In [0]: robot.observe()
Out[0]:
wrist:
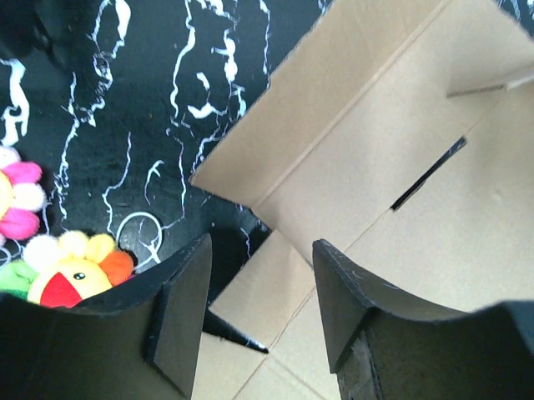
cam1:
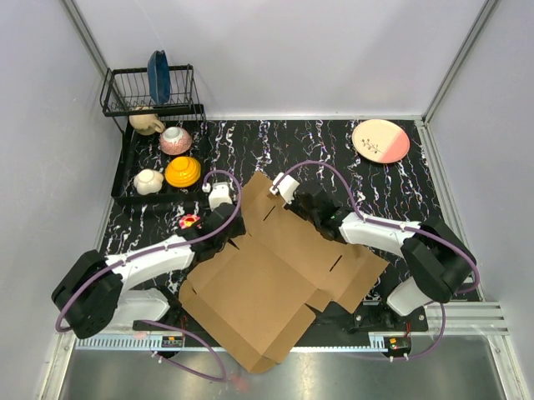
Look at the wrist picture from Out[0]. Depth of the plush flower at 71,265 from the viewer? 17.5 cm
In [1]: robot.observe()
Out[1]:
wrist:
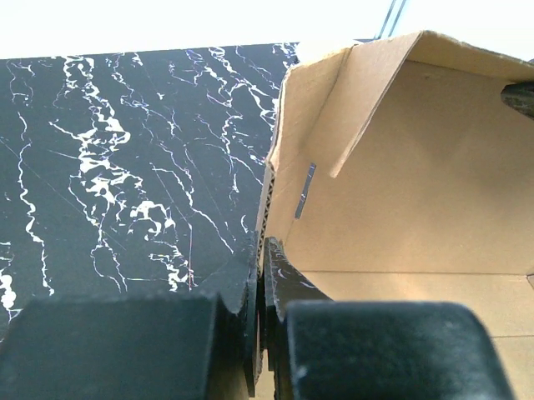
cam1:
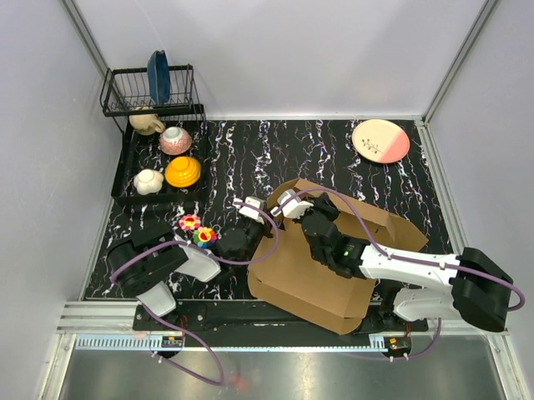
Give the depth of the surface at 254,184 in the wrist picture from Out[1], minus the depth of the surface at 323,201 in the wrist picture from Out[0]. 14.8 cm
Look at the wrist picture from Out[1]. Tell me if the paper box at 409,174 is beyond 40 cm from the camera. nope
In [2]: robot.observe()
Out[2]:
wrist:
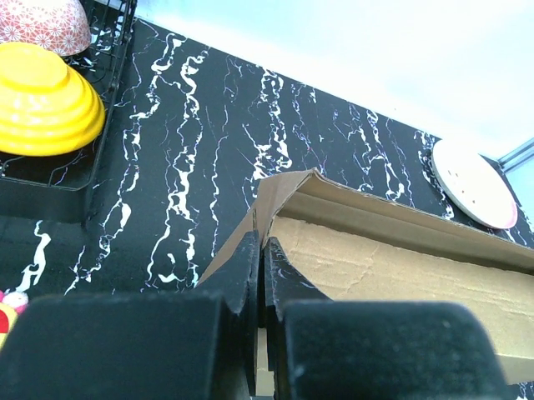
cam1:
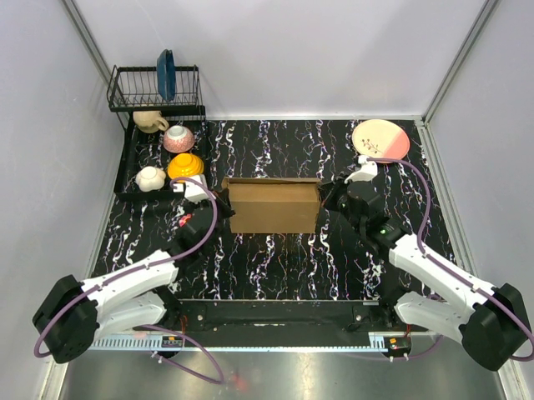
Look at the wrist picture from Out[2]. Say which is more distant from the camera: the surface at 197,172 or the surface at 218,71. the surface at 218,71
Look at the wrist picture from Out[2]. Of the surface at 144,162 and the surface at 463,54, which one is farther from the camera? the surface at 463,54
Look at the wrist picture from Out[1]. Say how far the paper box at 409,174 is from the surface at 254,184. 17.2 cm
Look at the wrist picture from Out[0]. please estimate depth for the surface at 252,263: 20.3 cm
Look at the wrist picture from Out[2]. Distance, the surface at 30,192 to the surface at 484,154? 89.5 cm
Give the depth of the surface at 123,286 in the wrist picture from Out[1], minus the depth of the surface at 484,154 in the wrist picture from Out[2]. -53.0 cm
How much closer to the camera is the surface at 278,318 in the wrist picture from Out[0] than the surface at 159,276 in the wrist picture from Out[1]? 5.7 cm
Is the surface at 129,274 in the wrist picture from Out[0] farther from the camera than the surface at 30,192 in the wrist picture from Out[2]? nope
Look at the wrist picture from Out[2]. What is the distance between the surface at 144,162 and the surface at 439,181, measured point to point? 51.2 cm
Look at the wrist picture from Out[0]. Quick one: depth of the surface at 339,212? 20.4 cm
